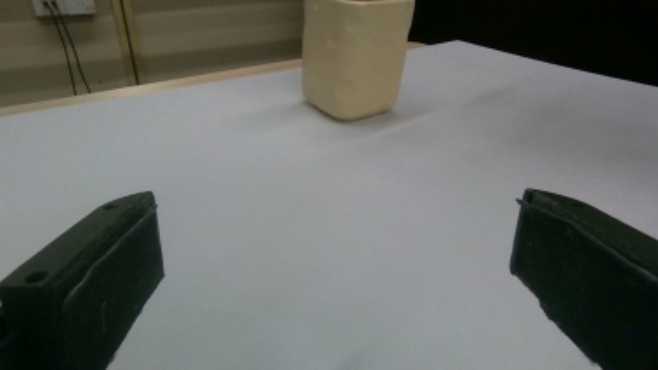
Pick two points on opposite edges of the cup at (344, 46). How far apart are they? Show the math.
Actual size: about 9.8 cm
Endpoints: (302, 46), (407, 46)
Apparent size = 407 - 302 = 105 px
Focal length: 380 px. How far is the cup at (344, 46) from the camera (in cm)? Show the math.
Depth = focal length * actual size / apparent size = 380 * 9.8 / 105 = 35.5 cm
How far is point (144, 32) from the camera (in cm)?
137.2
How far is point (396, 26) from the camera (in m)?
0.332
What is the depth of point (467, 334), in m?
0.179
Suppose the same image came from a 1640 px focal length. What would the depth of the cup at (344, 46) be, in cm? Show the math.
Depth = focal length * actual size / apparent size = 1640 * 9.8 / 105 = 153.1 cm
